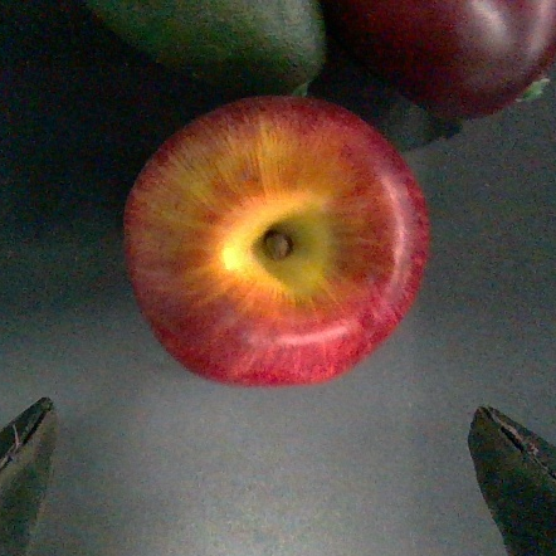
Does the TCP fall short of the red apple at (276, 219) after 2 inches along its heading? Return a boolean.
False
Report the horizontal and vertical correction that brings the gripper in line with the red apple at (276, 219). In inches, please. Just the number. Positive means right and down.
[+0.2, -1.2]
